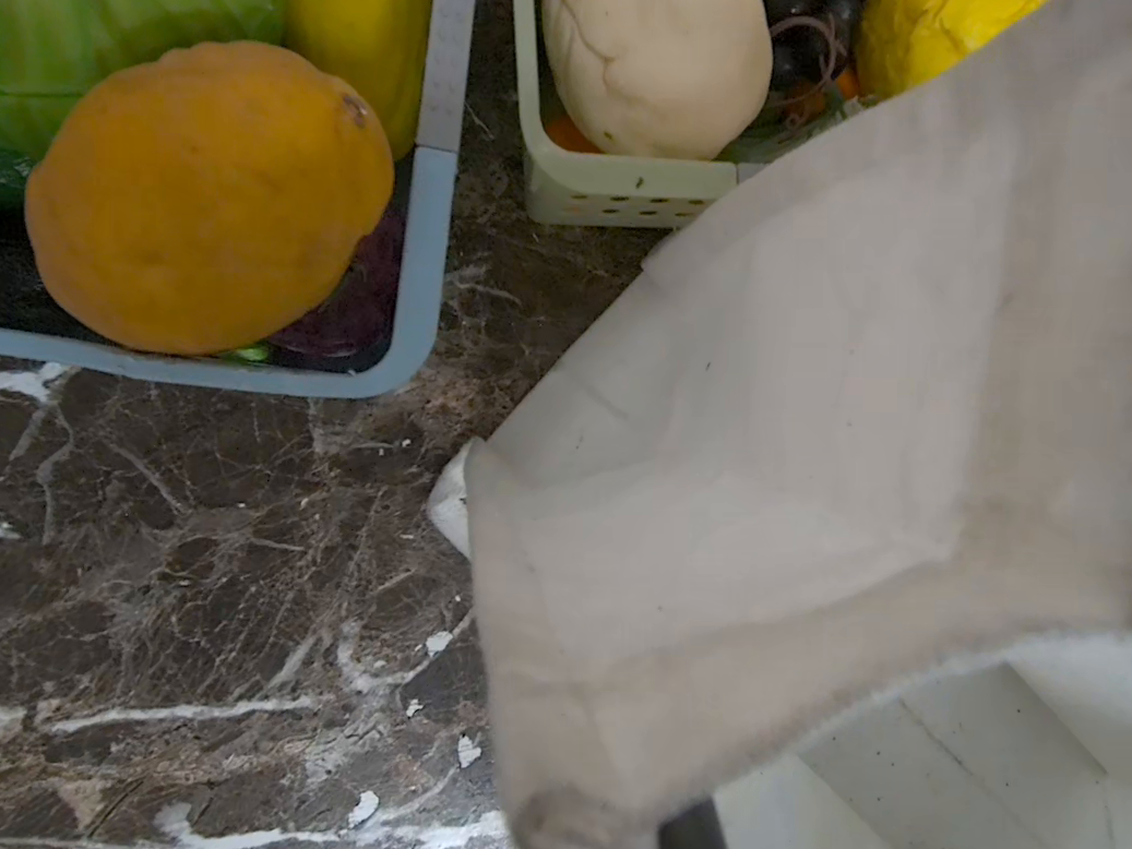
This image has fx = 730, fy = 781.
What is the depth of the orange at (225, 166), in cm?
16.4
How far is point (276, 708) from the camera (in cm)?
25.9
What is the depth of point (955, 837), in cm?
29.6
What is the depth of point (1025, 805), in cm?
30.2
